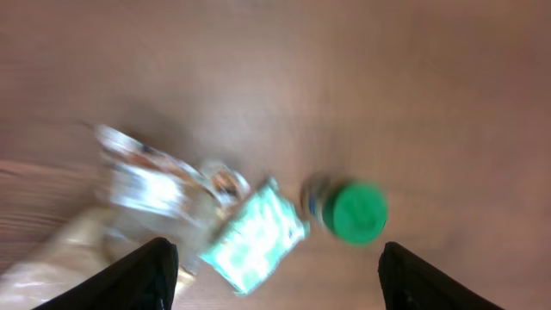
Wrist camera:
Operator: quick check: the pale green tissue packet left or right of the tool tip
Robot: left
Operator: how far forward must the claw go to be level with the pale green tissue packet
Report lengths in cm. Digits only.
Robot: 18.1
